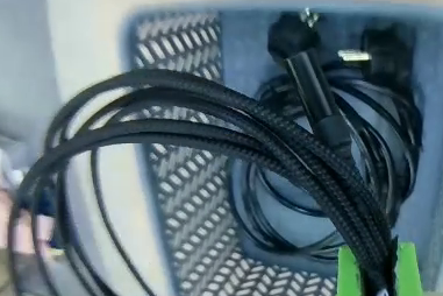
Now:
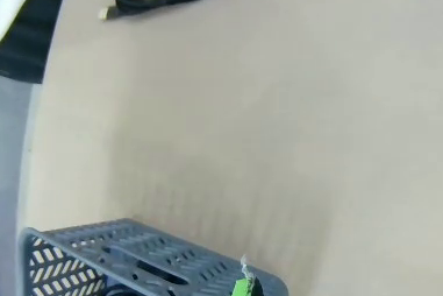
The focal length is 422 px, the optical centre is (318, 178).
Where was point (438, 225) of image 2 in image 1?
out of view
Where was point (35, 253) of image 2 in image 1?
[140, 47]
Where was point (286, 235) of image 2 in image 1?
out of view
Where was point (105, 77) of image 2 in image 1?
out of view
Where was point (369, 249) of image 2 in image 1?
out of view
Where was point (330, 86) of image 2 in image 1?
out of view
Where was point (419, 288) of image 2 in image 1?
out of view
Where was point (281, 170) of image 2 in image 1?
out of view
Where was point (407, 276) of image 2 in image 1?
out of view
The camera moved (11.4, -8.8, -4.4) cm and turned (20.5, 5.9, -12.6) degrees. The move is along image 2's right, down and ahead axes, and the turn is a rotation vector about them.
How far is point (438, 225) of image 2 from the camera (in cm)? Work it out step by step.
Same point in image 1: out of view, so can't triangulate
Depth ~ 33.6 cm
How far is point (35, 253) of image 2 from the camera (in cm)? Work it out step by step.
Same point in image 1: (140, 47)
Lens distortion: too large to triangulate
Depth ~ 31.1 cm
